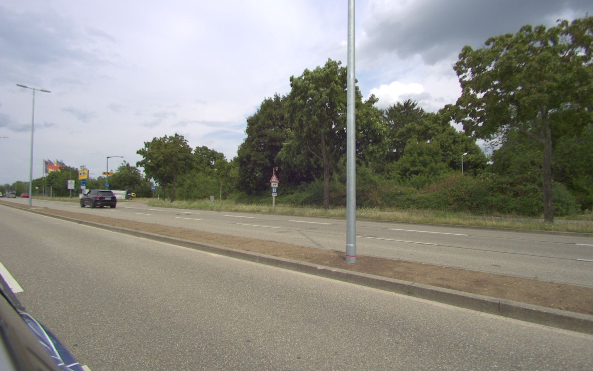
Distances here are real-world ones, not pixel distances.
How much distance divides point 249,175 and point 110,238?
945 inches

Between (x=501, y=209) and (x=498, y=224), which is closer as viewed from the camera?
(x=498, y=224)

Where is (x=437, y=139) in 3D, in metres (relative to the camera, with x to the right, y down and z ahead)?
(18.31, -5.43, 38.78)

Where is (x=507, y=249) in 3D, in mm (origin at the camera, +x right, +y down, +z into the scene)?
(5732, 1665, 8197)

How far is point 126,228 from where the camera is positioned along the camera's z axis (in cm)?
1154

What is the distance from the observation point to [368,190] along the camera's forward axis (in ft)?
86.8

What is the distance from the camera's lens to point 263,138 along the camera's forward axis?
110 ft

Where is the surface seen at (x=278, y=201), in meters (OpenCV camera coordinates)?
(-1.40, 1.76, 32.92)

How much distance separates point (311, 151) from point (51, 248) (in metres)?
18.4

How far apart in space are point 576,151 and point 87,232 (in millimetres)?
26285

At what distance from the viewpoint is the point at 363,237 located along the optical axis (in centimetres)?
1047

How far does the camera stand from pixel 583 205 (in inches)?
715

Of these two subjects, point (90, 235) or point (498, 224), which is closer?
point (90, 235)

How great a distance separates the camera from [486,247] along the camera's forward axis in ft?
27.4

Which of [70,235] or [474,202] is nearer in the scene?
[70,235]

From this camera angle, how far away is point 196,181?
4907 cm

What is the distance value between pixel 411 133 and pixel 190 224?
37.3 m

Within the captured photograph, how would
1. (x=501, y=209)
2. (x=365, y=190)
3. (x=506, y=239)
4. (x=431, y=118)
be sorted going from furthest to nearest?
(x=431, y=118)
(x=365, y=190)
(x=501, y=209)
(x=506, y=239)

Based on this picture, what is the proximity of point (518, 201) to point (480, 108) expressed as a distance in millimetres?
7080

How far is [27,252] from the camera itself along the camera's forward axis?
789 centimetres

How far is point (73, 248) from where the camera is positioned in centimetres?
847

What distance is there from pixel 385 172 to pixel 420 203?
21237 millimetres

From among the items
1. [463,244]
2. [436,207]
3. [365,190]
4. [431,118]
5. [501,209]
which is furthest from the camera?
[431,118]
